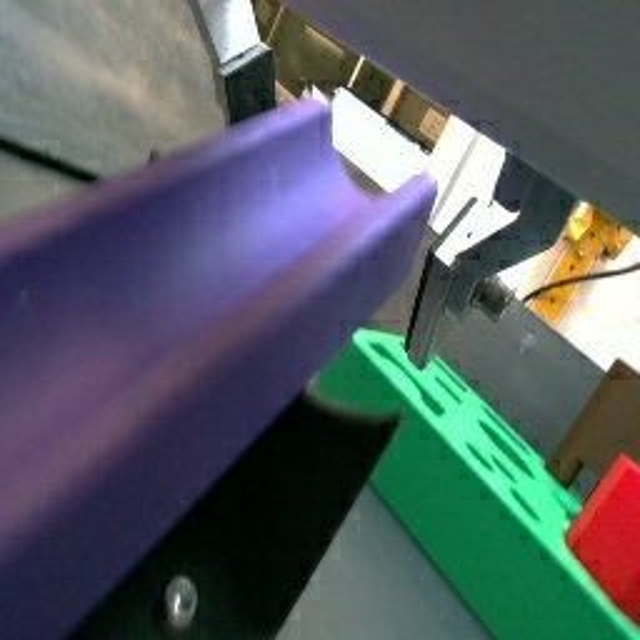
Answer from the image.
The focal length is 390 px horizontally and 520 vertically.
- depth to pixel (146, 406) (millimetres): 78
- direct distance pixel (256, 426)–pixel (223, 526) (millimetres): 44
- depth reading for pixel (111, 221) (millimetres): 107
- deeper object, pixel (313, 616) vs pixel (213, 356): pixel (313, 616)
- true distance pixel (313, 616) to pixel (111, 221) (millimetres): 127
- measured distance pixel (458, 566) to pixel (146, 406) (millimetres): 209
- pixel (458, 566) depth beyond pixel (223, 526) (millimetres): 95
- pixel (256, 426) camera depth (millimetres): 100
